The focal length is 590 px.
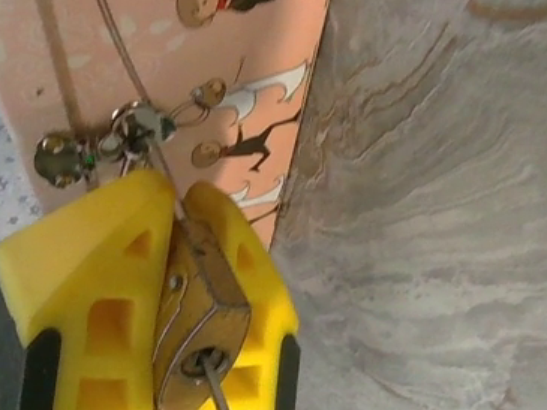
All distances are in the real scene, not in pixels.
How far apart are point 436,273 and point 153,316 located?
7.5 cm

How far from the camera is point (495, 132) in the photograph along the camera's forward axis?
0.378 feet

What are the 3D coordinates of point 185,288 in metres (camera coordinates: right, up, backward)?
(-0.016, -0.015, -0.105)

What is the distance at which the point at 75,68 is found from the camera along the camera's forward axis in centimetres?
13.2

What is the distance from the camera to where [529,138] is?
0.354 feet

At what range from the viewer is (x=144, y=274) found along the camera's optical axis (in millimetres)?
107

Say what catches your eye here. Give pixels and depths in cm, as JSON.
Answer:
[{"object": "key", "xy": [221, 404], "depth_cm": 10.7}, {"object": "padlock", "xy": [206, 328], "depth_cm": 10.0}]

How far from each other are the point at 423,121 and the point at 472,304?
4.4 centimetres

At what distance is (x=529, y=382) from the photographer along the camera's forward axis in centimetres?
12.8

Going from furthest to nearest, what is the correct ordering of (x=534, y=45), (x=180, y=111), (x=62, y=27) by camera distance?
(x=180, y=111) > (x=62, y=27) > (x=534, y=45)

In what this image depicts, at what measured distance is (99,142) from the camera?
0.490ft

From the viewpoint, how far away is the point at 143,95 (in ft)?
0.48

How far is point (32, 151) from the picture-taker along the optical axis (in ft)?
0.47

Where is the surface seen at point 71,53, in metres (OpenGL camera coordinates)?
(-0.045, 0.033, -0.129)

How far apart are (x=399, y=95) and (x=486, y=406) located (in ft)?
0.26

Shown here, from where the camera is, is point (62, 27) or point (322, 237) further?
point (322, 237)

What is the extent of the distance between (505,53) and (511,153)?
1.9cm
